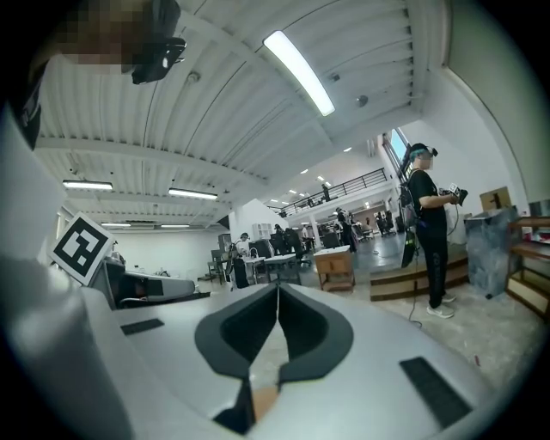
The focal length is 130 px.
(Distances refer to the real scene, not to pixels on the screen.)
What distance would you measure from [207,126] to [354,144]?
7.940ft

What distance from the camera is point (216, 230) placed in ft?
18.139

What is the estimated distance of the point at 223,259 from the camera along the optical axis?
14.438 ft

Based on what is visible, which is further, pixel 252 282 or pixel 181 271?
pixel 181 271

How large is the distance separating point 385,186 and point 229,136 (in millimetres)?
5430

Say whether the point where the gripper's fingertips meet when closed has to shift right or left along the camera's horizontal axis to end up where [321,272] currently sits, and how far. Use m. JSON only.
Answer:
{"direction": "right", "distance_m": 0.773}

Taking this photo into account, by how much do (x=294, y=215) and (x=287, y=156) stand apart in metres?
2.804

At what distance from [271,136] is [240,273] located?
3391mm

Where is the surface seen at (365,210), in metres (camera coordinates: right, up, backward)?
(3.597, 0.419, -4.764)

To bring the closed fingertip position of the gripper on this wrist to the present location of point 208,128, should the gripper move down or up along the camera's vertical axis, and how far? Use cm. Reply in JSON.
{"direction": "up", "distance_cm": 137.3}

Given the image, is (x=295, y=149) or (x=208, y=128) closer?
(x=208, y=128)

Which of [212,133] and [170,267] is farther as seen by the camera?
[170,267]

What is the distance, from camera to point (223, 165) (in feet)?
7.930

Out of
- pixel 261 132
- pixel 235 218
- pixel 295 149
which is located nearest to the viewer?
pixel 261 132

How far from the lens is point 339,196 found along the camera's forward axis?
4856 mm

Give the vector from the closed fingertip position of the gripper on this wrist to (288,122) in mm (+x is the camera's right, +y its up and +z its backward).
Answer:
(157, 1552, -1602)

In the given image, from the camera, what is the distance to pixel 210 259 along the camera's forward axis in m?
5.130

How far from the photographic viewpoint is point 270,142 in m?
2.069

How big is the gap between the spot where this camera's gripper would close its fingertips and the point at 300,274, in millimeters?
3024

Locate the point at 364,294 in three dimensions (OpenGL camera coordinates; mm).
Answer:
(1322, -1137, -1612)

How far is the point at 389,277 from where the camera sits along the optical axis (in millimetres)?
1498

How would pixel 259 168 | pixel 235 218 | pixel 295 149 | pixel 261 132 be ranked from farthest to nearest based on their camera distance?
pixel 235 218
pixel 259 168
pixel 295 149
pixel 261 132

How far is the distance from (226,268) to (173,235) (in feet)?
10.112

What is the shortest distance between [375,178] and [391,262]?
385.8 centimetres

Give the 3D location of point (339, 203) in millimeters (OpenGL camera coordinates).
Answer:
(2422, 681, -4894)

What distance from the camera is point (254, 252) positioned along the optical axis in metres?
3.702

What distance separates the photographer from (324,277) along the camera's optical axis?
92.13 inches
